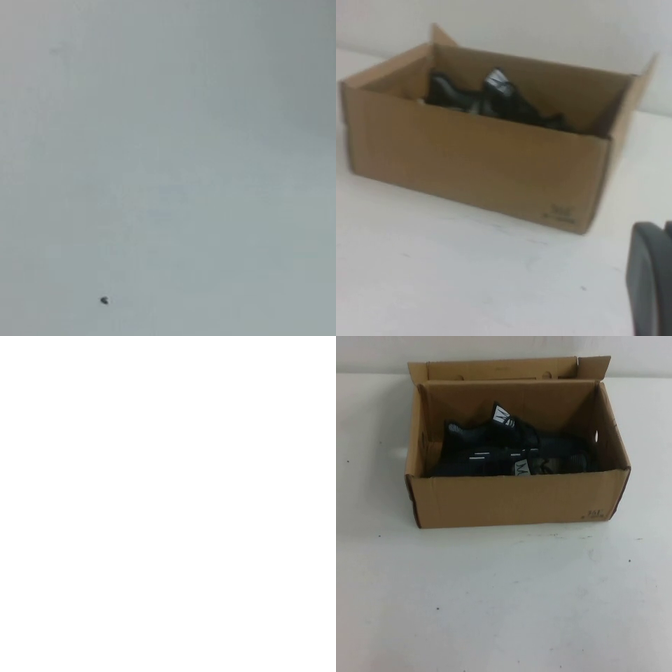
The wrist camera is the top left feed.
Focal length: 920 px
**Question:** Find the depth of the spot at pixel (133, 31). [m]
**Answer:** Around 0.40 meters

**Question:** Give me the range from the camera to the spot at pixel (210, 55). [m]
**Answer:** Around 0.39 meters

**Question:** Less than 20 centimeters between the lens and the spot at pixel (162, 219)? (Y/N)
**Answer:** N

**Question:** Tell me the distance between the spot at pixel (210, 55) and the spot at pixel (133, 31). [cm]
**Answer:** Around 4 centimeters

